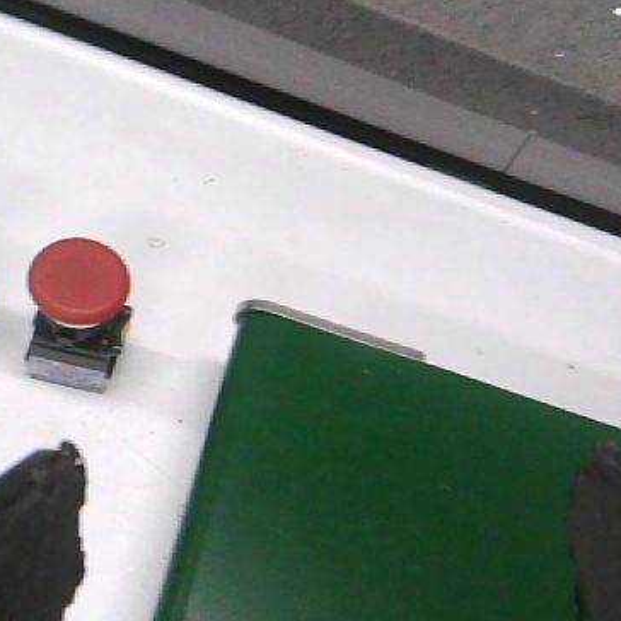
A grasp on the red button requires a jaw opening of about four centimetres.
The distance between the lens and the red button is thirty-two centimetres.
